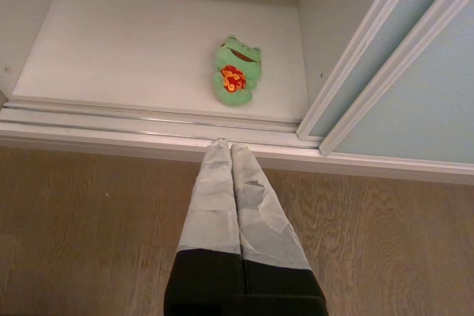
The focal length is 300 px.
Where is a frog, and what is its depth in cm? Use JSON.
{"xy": [237, 75], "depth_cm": 71.2}
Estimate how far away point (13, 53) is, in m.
0.74
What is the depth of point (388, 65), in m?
0.47
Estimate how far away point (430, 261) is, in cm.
69.7
